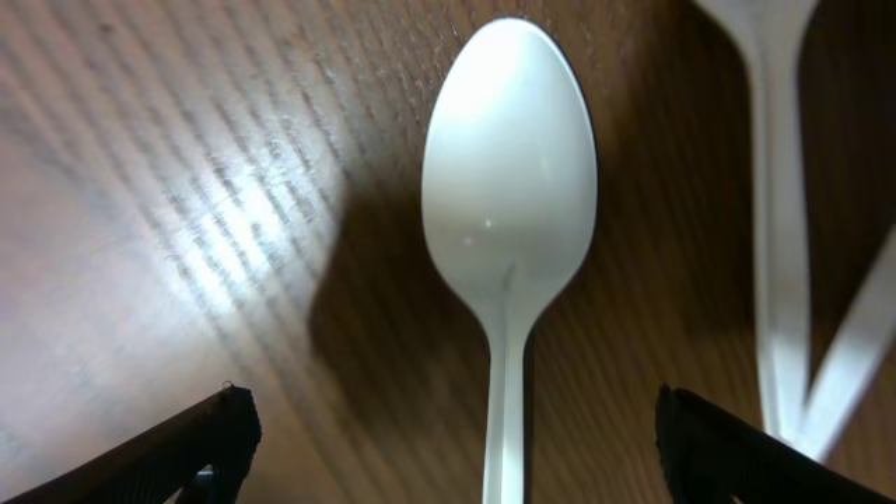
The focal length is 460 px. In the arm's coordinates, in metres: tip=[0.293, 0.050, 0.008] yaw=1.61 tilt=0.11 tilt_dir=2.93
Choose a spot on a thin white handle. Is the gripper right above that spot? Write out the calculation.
Thin white handle: pixel (865, 333)
Spot straight below the gripper: (446, 358)
Error right in the picture ≈ 0.102 m
Error up in the picture ≈ 0.009 m
Picture right, in the arm's axes = (cos(yaw), sin(yaw)) = (cos(1.61), sin(1.61)) = (-0.039, 0.999)
Picture up, in the arm's axes = (-sin(yaw), cos(yaw)) = (-0.999, -0.039)
Move = error right · picture right + error up · picture up = 0.102 · (-0.039, 0.999) + 0.009 · (-0.999, -0.039) = (-0.013, 0.102) m
Target = tip + move = (0.293, 0.050) + (-0.013, 0.102) = (0.280, 0.152) m
Distance to move = √((-0.013)² + 0.102²) = 0.103 m
Lined up (within 0.02 m)? 0.103 ≥ 0.02, so no
